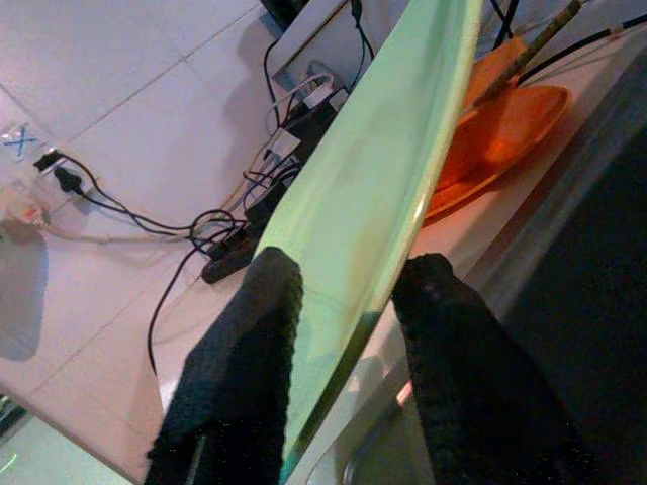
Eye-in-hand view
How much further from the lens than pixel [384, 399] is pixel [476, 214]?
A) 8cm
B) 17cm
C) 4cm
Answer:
A) 8cm
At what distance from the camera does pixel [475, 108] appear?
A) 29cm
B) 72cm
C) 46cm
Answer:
A) 29cm
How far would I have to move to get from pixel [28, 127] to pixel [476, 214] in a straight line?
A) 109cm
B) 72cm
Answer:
B) 72cm
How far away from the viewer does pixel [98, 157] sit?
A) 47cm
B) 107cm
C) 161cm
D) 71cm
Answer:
D) 71cm
